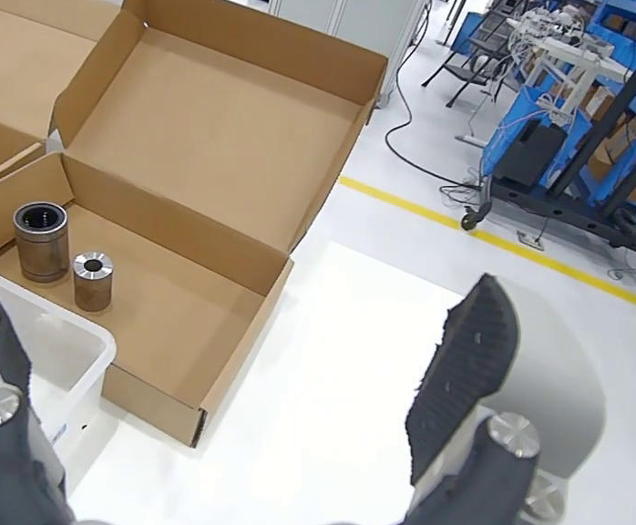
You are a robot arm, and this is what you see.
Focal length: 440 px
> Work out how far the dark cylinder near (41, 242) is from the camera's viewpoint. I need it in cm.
38.1 cm
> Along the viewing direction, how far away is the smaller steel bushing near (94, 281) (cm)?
38.5 cm
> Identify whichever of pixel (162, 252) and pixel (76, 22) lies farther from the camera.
Pixel (76, 22)
